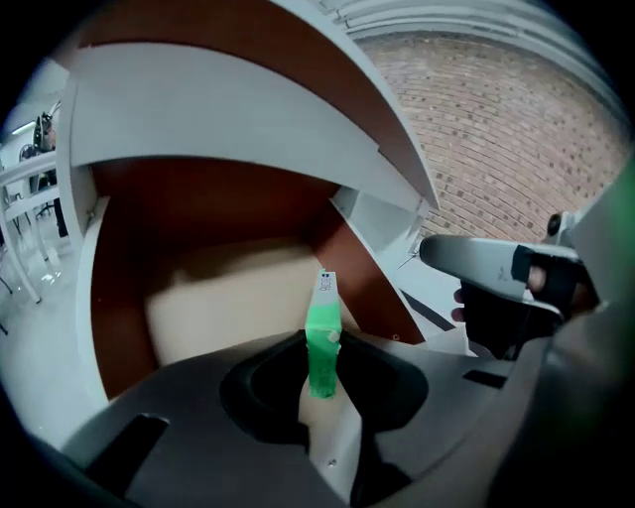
the spot at pixel (438, 176)/the spot at pixel (339, 208) closer to camera = spot at pixel (339, 208)
the spot at pixel (321, 115) distance to camera (inches) = 4.4
the spot at pixel (389, 147) depth value (inches) = 6.9
the spot at pixel (342, 288) distance to camera (inches) = 10.5
